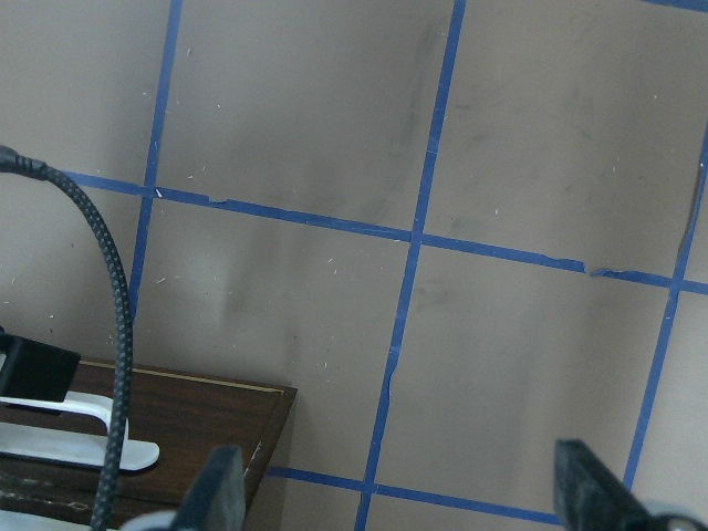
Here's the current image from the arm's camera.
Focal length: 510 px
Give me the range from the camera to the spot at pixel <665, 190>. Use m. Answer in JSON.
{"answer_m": 0.452}
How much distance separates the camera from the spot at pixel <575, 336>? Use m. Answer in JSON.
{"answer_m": 0.466}
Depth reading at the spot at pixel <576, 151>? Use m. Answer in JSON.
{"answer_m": 0.450}
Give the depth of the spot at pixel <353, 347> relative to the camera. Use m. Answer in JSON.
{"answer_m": 0.470}
